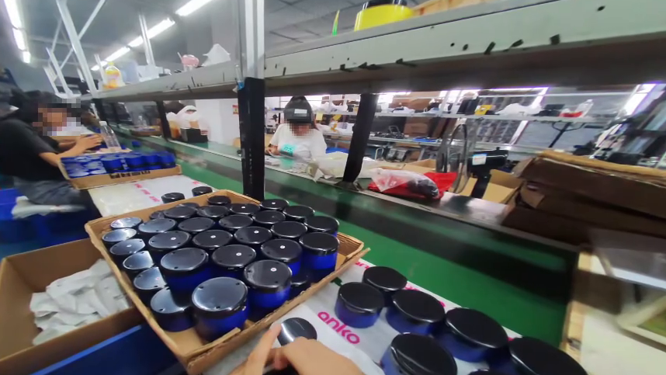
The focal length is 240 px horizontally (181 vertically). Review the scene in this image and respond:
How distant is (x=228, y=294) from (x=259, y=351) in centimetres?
7.5

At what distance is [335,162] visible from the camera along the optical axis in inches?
42.86

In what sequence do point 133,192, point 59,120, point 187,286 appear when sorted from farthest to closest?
1. point 59,120
2. point 133,192
3. point 187,286

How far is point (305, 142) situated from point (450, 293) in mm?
1416

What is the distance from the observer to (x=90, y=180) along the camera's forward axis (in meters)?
0.73

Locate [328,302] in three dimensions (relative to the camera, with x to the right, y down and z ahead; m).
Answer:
(-0.004, 0.224, 0.337)

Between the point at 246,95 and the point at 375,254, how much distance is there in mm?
507

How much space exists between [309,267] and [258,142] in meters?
0.38

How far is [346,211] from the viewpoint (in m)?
0.98

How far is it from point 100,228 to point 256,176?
1.215ft

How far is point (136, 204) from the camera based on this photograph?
2.044ft

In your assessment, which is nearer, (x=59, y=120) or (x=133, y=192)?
(x=133, y=192)

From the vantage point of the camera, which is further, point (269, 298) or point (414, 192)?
point (414, 192)

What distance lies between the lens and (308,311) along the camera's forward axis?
302 millimetres

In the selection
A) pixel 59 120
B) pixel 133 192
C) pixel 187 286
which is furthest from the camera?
pixel 59 120

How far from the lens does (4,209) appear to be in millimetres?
1269

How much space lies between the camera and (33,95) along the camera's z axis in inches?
41.45

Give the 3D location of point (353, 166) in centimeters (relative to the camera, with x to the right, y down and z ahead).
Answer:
(6.5, -9.4, 93.0)

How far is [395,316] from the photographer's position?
0.31 metres

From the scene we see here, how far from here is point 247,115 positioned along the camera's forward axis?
1.684 ft

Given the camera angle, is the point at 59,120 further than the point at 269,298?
Yes

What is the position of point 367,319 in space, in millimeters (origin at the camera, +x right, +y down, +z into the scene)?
(47, 228, 302)

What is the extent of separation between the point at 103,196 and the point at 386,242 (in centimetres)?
89.3
